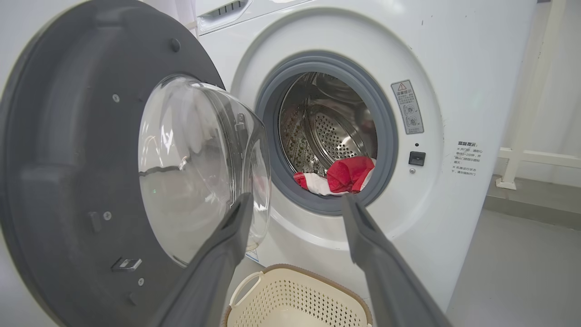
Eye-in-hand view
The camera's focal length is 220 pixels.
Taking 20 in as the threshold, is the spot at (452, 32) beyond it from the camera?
No
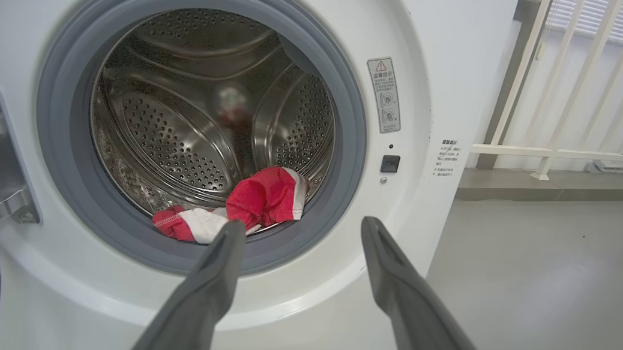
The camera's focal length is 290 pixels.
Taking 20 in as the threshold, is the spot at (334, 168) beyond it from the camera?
No
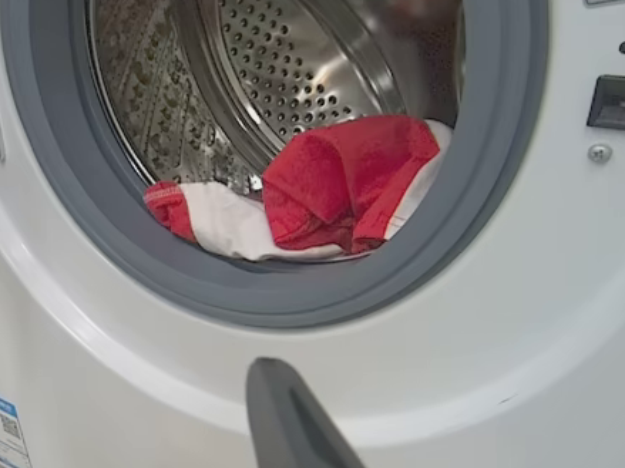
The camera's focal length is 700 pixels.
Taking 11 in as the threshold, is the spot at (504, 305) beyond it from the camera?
Yes
